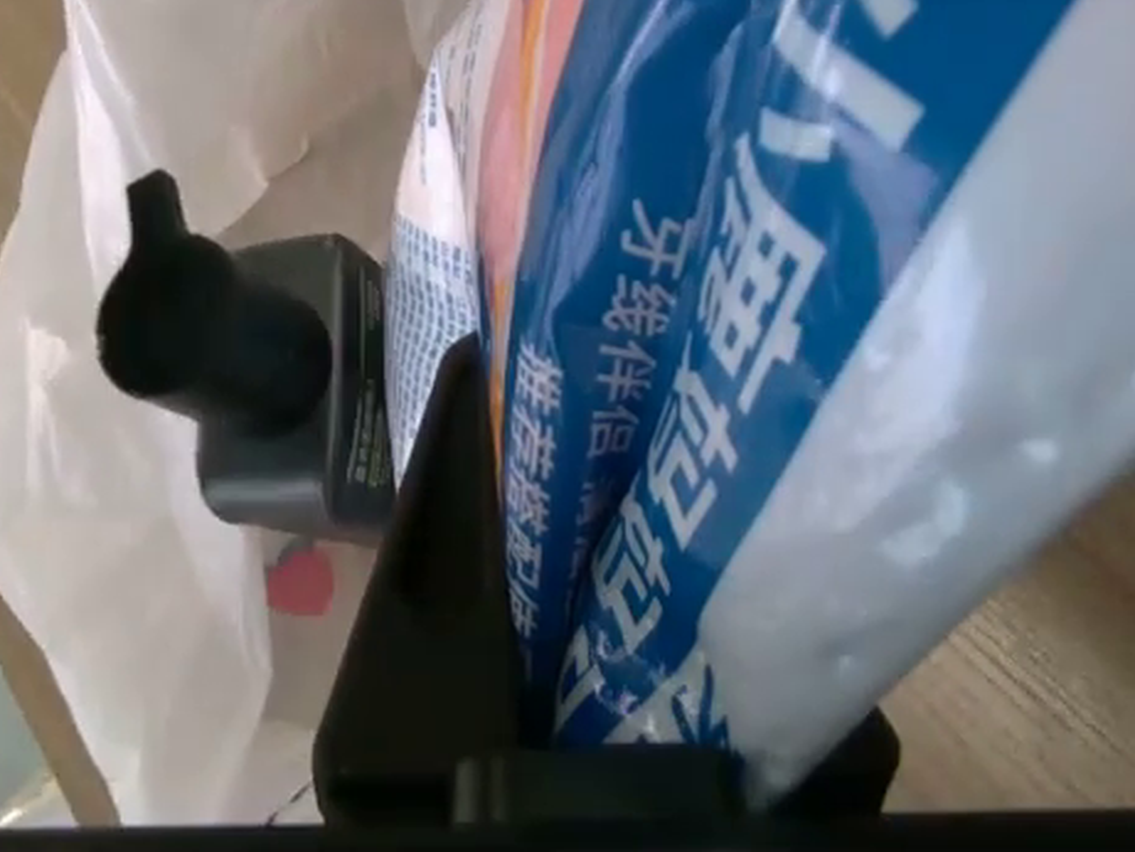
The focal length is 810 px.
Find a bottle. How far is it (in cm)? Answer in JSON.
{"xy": [237, 331], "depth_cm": 14.7}
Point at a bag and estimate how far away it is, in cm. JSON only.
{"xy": [112, 530], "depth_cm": 20.1}
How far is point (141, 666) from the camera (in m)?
0.20
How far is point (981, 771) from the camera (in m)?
0.20
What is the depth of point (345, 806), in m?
0.07
